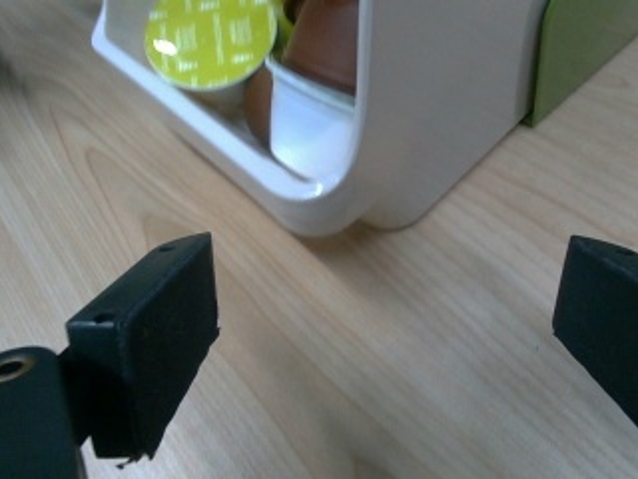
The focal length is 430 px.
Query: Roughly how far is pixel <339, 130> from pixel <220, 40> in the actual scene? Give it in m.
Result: approximately 0.083 meters
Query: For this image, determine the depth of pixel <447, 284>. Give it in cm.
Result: approximately 15.7 centimeters
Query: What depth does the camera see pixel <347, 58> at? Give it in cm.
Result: approximately 11.4 centimeters
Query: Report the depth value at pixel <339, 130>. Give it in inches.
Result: approximately 4.7 inches
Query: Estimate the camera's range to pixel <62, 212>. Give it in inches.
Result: approximately 7.7 inches
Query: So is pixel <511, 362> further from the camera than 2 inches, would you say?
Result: yes
